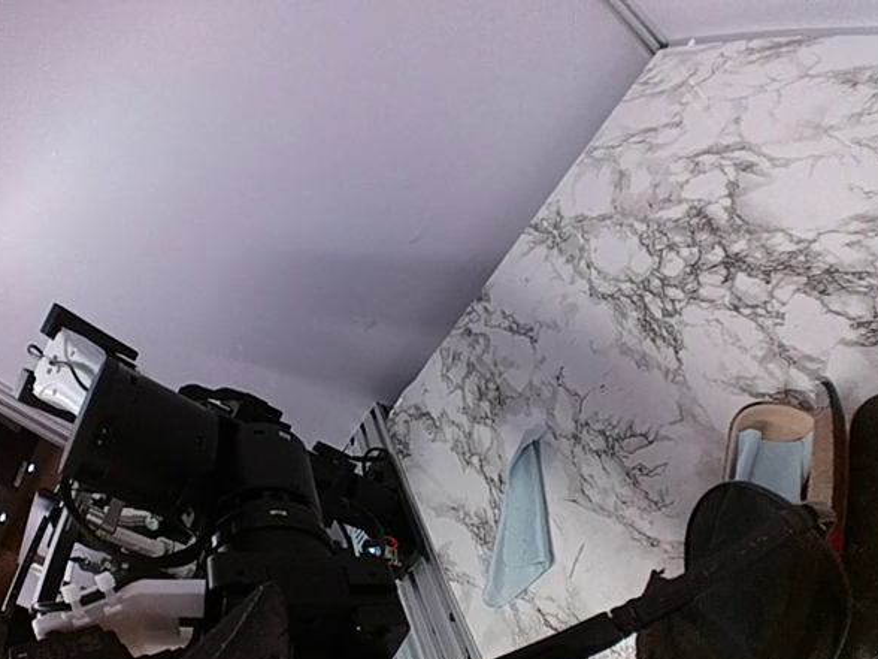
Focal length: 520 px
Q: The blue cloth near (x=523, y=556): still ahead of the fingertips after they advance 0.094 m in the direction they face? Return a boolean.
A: true
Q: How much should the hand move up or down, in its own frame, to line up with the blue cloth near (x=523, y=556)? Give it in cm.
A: down by 24.2 cm
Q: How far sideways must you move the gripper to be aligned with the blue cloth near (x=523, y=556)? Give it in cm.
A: right by 5.6 cm
